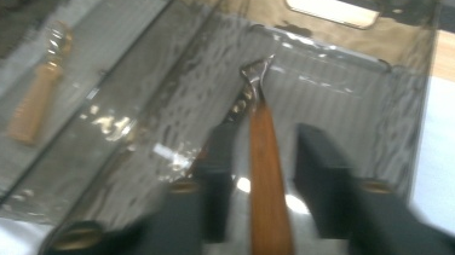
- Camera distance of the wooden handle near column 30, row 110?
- 23.0 cm
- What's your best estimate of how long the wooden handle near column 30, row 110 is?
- 7.8 cm
